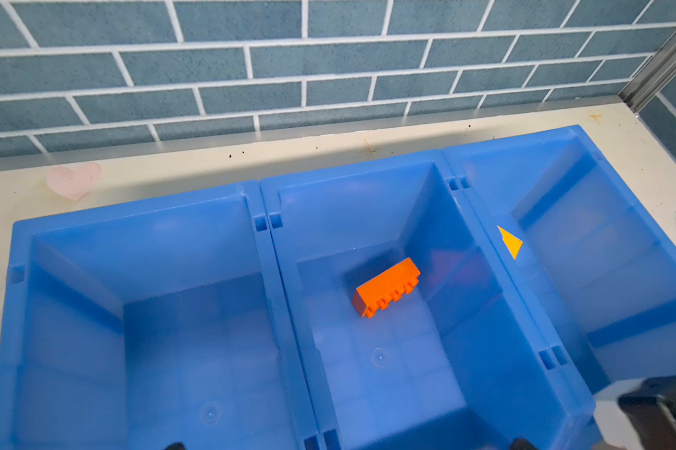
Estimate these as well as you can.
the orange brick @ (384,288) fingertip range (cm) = 21
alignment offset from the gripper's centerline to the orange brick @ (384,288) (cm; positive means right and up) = [3, -7]
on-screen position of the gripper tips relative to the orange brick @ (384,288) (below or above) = below
